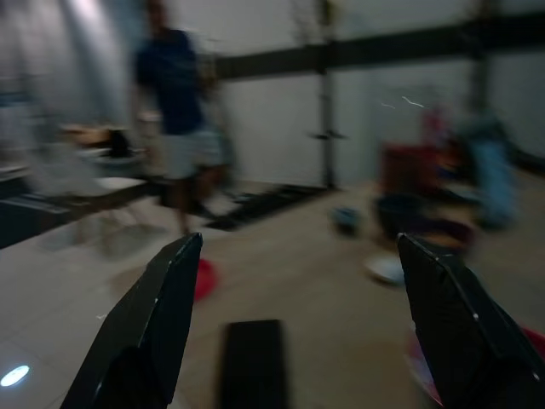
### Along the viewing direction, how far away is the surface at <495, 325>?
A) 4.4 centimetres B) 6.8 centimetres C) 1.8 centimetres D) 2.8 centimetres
B

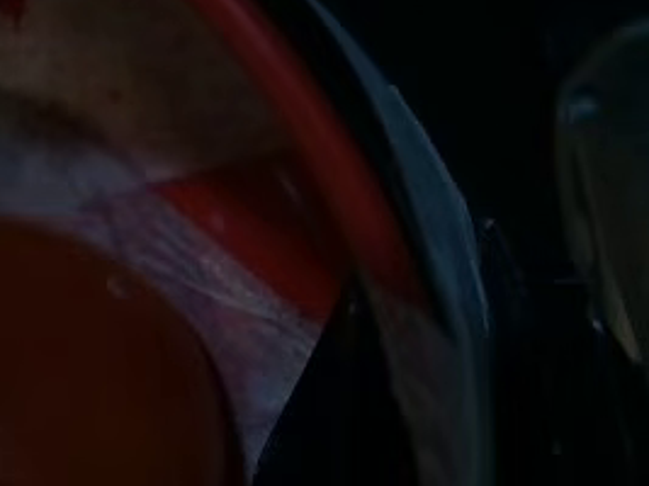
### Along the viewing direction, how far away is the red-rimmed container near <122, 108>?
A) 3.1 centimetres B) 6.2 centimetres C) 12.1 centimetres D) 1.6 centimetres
C

